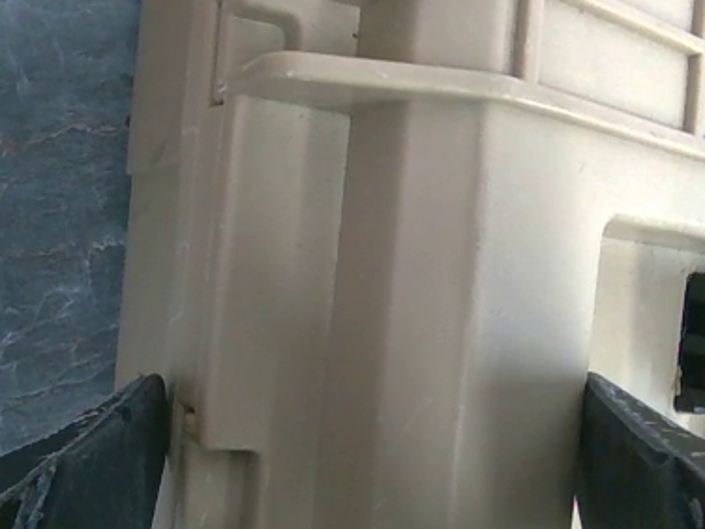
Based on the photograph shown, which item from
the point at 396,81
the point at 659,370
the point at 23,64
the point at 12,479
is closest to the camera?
the point at 12,479

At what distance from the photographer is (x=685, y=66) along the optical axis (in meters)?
0.147

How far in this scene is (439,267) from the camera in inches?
4.72

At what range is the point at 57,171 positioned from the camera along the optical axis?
0.291m

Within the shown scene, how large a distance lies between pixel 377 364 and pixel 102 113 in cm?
21.8

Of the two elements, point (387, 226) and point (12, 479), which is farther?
point (387, 226)

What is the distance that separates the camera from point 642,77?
13.9 centimetres

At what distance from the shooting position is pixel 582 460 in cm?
13.2

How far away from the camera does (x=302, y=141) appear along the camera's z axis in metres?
0.132

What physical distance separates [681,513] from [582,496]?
4.5 cm

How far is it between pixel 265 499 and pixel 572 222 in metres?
0.074

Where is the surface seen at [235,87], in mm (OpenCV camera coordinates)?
(-20, -30, 126)

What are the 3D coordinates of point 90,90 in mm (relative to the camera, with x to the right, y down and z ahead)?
(-103, -68, 296)

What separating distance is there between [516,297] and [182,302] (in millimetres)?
60

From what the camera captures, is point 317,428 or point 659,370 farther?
point 659,370

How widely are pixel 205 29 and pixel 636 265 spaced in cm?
11.5

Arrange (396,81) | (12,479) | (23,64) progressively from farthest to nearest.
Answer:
1. (23,64)
2. (396,81)
3. (12,479)

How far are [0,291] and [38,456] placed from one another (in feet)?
0.664

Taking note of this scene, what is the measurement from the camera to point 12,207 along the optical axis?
28.3 centimetres

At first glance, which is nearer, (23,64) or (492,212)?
(492,212)

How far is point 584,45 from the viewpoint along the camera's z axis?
0.131 meters

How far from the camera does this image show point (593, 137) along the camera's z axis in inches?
5.17

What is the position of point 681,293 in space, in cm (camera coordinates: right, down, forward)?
(8.6, 0.8, 18.9)
